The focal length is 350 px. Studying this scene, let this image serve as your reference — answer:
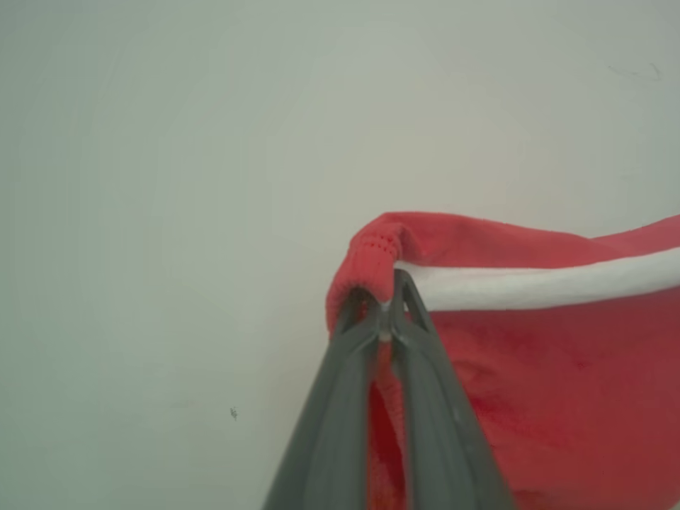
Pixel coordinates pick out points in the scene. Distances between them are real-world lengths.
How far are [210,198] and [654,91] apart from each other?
0.505 m

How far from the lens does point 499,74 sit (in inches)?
11.88

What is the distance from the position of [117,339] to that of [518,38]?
1.310 feet

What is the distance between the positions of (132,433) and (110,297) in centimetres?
9.2

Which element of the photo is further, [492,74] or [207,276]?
[492,74]

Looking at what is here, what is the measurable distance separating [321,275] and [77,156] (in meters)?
0.160

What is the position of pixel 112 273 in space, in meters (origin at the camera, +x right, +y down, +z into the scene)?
(-0.135, 0.011, 0.213)

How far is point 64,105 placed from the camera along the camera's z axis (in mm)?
193

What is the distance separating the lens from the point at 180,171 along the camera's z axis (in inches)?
8.62

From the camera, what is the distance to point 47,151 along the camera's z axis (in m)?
0.195

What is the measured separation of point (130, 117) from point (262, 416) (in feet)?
0.702

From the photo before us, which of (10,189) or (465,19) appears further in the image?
(465,19)

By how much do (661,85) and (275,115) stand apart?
1.523 ft

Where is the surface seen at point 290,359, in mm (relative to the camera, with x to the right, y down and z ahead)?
(-37, 78, 259)

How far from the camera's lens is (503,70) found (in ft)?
0.990

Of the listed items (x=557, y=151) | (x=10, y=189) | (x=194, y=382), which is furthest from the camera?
(x=557, y=151)

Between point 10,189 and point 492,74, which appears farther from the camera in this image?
point 492,74

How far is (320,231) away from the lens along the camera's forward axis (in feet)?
0.838

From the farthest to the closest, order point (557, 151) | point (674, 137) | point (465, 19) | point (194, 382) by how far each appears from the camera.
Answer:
point (674, 137) → point (557, 151) → point (465, 19) → point (194, 382)

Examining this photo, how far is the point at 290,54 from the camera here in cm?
22.7

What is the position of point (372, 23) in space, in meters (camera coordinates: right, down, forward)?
(0.024, -0.168, 0.251)

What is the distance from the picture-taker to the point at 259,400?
0.835ft

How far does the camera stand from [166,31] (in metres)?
0.198
